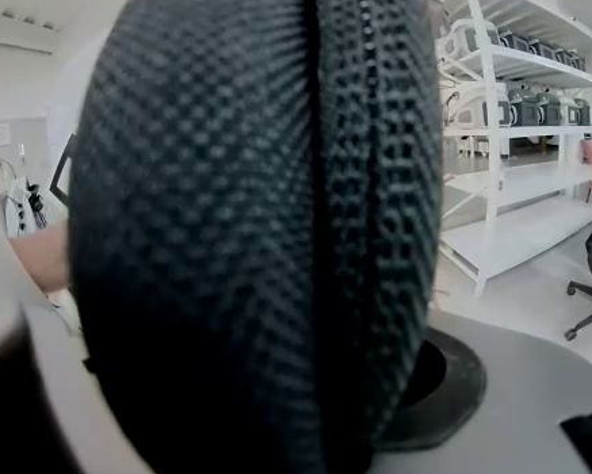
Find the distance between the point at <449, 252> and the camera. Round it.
52 inches
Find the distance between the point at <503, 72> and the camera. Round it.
26 inches
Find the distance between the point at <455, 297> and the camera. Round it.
42 inches
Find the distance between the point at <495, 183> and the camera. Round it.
27 inches
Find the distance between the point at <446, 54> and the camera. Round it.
26 inches
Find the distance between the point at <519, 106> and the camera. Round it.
23 inches
